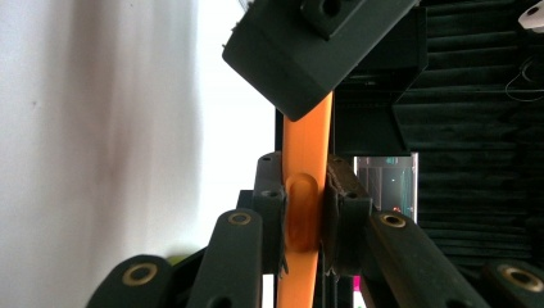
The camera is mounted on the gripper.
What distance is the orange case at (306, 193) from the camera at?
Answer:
8.2 centimeters
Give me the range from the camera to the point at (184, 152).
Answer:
18.2 centimeters
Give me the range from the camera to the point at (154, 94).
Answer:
15.2 centimeters
